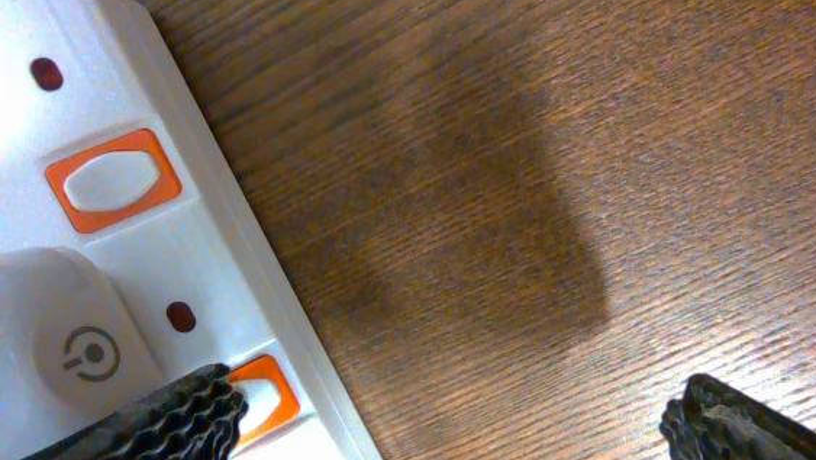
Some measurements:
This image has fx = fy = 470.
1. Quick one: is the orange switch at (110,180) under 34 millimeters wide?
yes
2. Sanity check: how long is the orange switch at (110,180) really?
2.2 centimeters
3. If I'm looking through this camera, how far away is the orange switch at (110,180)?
9.6 centimeters
